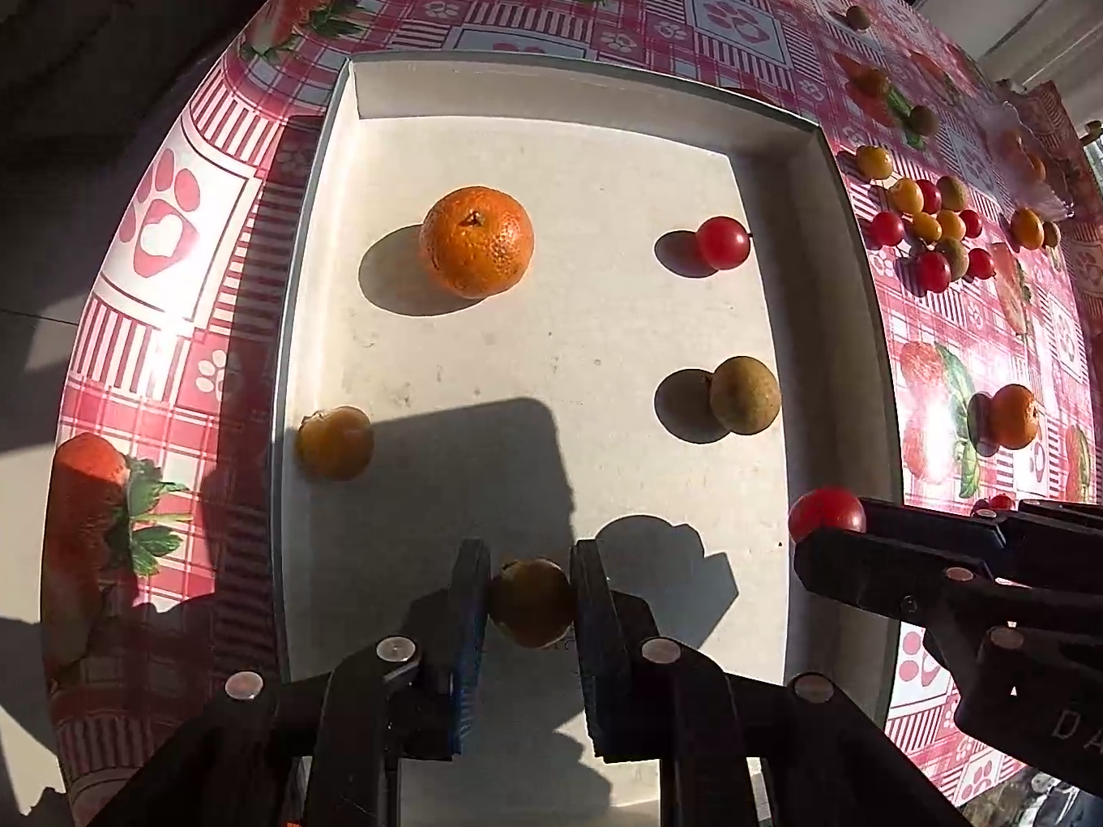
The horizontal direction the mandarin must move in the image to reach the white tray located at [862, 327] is right.
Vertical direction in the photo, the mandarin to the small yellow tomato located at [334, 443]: down.
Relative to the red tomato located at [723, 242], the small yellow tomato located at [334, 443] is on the left in the image.
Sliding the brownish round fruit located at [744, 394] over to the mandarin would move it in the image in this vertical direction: up.
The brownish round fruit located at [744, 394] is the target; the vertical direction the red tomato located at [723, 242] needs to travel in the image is down.
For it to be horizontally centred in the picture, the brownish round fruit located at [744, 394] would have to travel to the left.
